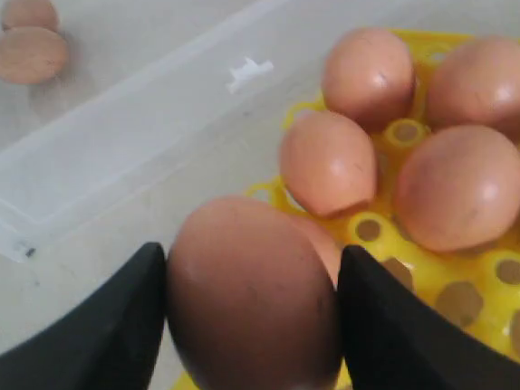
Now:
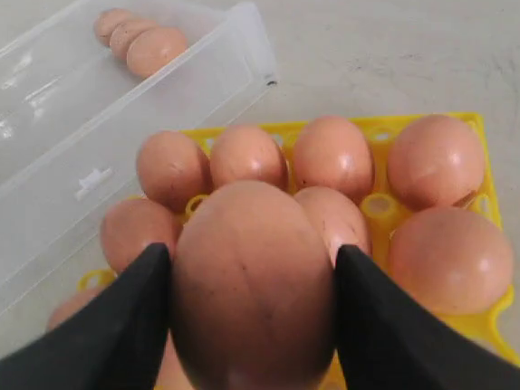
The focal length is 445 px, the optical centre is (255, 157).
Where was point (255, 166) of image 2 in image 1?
[510, 98]
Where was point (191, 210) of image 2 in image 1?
[393, 135]
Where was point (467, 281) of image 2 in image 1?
out of view
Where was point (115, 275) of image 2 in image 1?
[288, 197]
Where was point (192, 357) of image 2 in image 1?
on the gripper
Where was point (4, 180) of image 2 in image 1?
[127, 48]
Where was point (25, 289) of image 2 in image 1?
[156, 178]
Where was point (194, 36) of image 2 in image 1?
out of view
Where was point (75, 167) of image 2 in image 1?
[234, 52]
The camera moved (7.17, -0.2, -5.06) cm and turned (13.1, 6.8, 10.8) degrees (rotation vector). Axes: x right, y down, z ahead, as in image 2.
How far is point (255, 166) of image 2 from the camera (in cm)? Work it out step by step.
In image 1: (510, 98)
Lens distortion: small
With the camera's turn undone = (510, 98) rotated by (-13.1, -6.8, -10.8) degrees = (436, 161)
Shift in x = 436 - 255 = 181 px
Pixels from centre = 436 - 255 = 181 px
Depth = (focal length × move right - pixels from centre × move ahead) / shift = (445 × 7.17 - 181 × (-5.06)) / 181 = (3190.65 - (-915.86)) / 181 = 4106.51 / 181 = 22.7 cm
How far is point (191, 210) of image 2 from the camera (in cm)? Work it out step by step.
In image 1: (393, 135)
Lens distortion: small
With the camera's turn undone = (393, 135) rotated by (-13.1, -6.8, -10.8) degrees = (341, 216)
Shift in x = 341 - 191 = 150 px
Pixels from centre = 341 - 255 = 86 px
Depth = (focal length × move right - pixels from centre × move ahead) / shift = (445 × 7.17 - 86 × (-5.06)) / 150 = (3190.65 - (-435.16)) / 150 = 3625.81 / 150 = 24.2 cm
